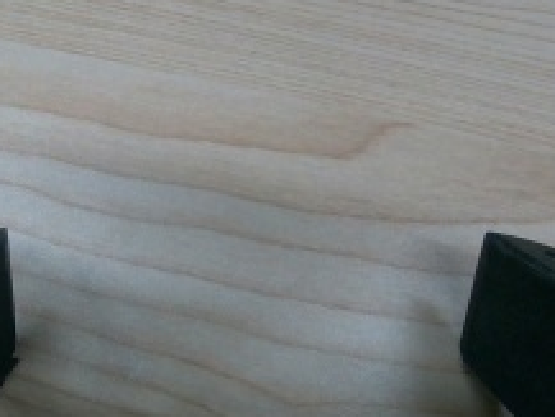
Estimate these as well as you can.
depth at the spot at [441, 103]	13.6 cm
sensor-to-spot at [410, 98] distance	13.6 cm
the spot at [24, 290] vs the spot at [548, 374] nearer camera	The spot at [548, 374]
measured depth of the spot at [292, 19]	14.5 cm
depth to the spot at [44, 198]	10.9 cm
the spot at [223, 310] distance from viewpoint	10.3 cm
